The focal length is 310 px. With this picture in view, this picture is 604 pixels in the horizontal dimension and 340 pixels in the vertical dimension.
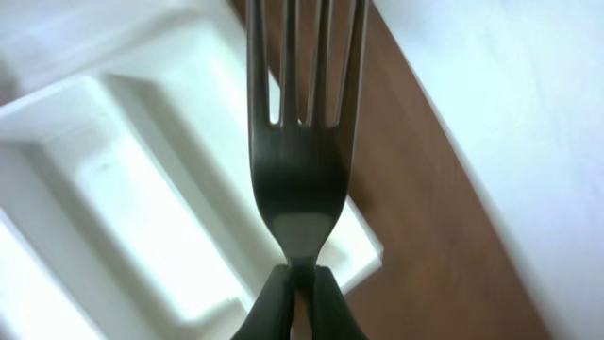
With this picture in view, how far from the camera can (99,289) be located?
244 mm

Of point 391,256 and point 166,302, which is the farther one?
point 391,256

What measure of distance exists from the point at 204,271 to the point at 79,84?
0.610 feet

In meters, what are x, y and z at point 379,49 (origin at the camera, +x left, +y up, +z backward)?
(-0.092, 0.136, -0.348)

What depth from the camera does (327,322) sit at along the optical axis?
0.061 metres

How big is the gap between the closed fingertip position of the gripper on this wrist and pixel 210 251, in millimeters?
212

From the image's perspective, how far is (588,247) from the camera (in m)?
0.310

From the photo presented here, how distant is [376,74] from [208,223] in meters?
0.240

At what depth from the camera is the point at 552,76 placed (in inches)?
9.54

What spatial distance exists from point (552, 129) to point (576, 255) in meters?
0.161

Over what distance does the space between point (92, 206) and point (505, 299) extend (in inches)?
18.16

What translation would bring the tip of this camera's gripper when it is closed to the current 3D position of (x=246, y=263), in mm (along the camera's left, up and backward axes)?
(47, -50, -181)

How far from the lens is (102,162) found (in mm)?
268

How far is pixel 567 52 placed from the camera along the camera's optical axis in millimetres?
224

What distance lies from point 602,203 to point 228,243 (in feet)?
1.095

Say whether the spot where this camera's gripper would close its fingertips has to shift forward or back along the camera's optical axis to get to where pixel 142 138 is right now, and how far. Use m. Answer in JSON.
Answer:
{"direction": "forward", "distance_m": 0.153}

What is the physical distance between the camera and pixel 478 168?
1.205 feet

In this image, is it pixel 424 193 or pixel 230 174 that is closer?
pixel 230 174

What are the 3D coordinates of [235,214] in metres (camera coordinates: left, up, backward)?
(0.060, -0.043, -0.289)

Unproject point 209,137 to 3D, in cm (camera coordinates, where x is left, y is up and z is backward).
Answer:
(8.6, 3.0, -29.3)

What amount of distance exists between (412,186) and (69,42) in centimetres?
36.6

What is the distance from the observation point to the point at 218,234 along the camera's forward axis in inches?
10.38

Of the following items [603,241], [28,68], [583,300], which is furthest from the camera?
[583,300]

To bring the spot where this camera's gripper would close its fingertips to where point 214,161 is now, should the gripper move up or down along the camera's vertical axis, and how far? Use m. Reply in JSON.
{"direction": "up", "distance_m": 0.042}

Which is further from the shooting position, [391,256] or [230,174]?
[391,256]

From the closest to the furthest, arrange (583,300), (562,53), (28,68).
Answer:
(562,53)
(28,68)
(583,300)

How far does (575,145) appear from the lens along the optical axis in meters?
0.260
